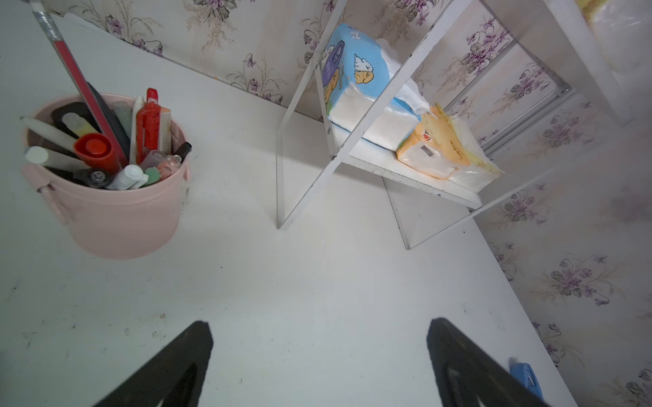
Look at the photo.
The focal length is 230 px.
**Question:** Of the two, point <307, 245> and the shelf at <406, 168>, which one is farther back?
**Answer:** point <307, 245>

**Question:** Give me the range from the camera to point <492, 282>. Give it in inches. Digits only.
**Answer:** 23.3

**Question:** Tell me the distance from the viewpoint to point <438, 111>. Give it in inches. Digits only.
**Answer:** 14.4

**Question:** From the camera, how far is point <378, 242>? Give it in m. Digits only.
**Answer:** 0.443

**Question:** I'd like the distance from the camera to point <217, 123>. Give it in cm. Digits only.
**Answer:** 38.9

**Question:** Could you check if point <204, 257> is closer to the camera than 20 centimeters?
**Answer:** nope

